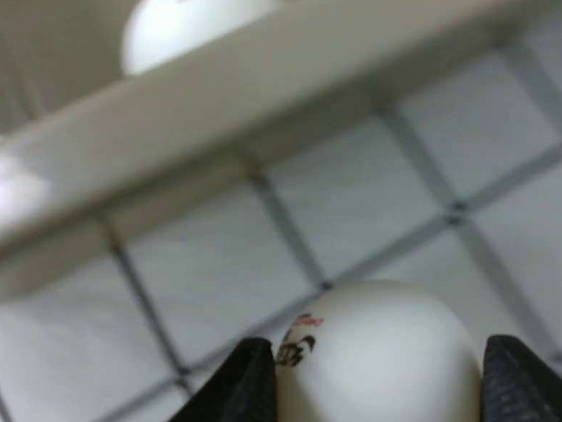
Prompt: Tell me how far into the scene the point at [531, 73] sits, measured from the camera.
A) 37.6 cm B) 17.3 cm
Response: B

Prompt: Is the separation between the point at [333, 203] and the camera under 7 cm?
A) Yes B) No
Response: B

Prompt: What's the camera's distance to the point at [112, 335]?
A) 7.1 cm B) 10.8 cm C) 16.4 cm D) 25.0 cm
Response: C

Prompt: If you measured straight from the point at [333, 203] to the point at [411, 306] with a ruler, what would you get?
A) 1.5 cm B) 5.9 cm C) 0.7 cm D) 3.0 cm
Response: B

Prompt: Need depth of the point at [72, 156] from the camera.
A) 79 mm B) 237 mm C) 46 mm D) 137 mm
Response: A

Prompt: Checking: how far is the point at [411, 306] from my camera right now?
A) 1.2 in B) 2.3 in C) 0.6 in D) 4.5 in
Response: D

